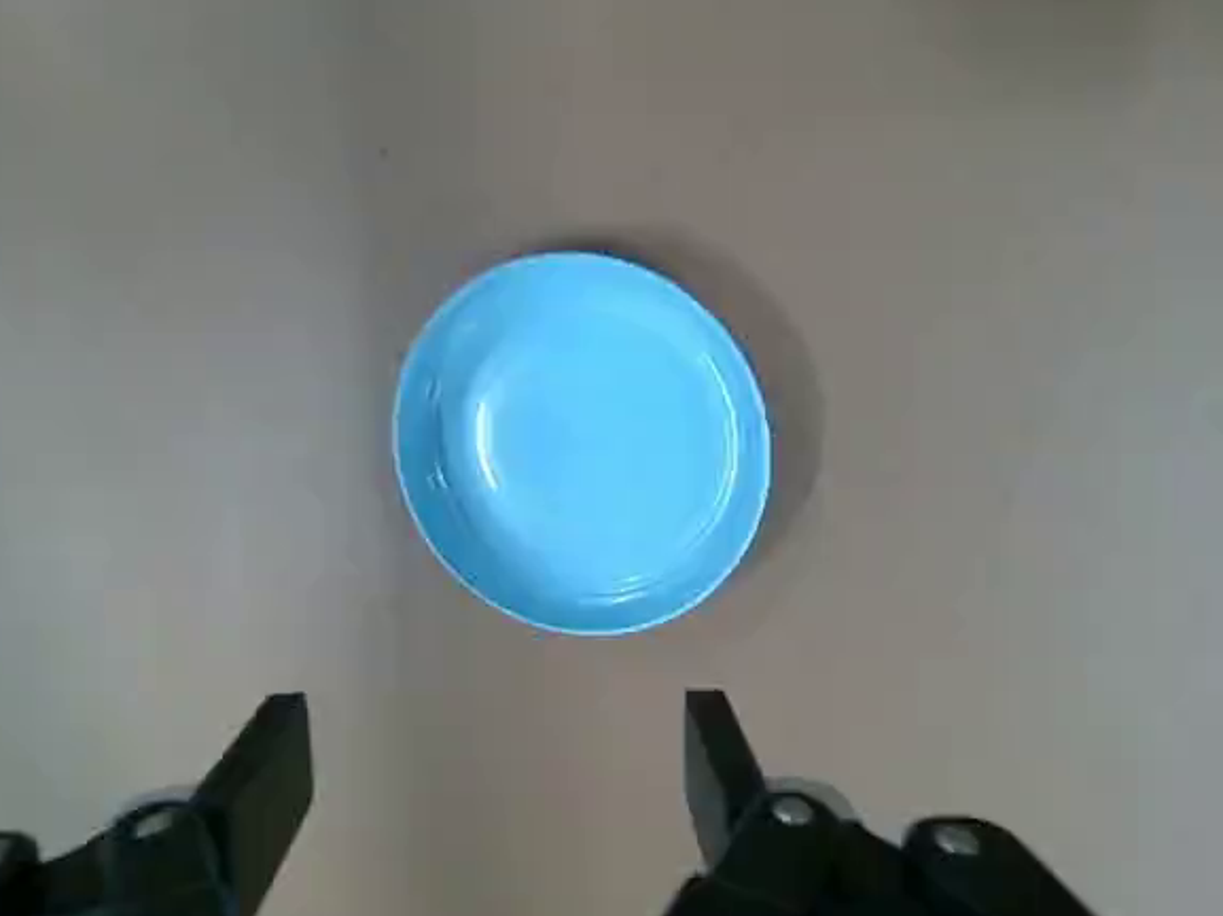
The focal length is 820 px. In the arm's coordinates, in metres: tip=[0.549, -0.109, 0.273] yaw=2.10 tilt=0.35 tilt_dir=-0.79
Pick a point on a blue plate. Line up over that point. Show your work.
Blue plate: at (583, 431)
Going straight down, the gripper lands at: (712, 432)
Error right in the picture ≈ -0.066 m
Error up in the picture ≈ -0.004 m
Picture right, in the arm's axes = (cos(yaw), sin(yaw)) = (cos(2.10), sin(2.10)) = (-0.505, 0.863)
Picture up, in the arm's axes = (-sin(yaw), cos(yaw)) = (-0.863, -0.505)
Move = error right × picture right + error up × picture up = -0.066 × (-0.505, 0.863) + (-0.004) × (-0.863, -0.505) = (0.037, -0.055) m
Target = tip + move = (0.549, -0.109) + (0.037, -0.055) = (0.586, -0.164) m
Distance to move = √(0.037² + (-0.055)²) = 0.066 m
Already lined up (within 0.02 m)? 0.066 ≥ 0.02, so no
